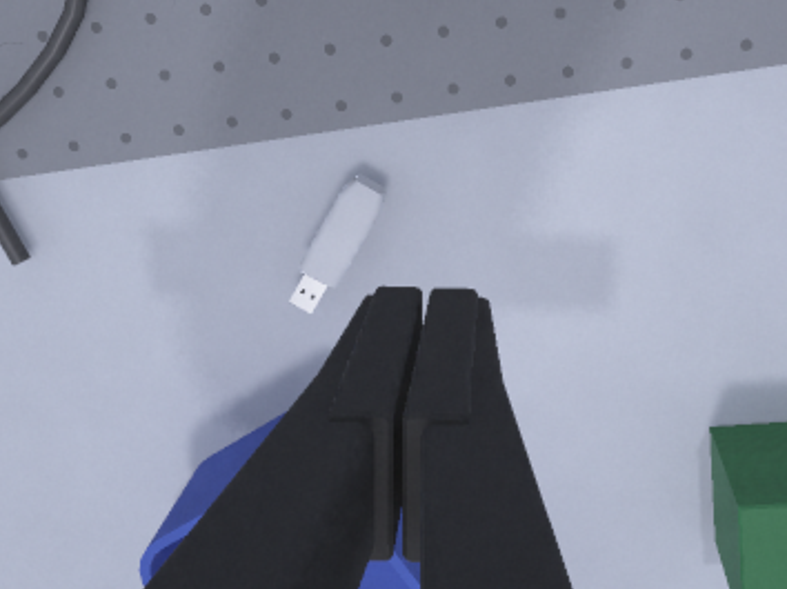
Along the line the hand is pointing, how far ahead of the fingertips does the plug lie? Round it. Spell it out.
Fourteen centimetres.
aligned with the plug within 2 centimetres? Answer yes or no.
No.
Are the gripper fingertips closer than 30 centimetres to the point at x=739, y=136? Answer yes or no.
Yes.
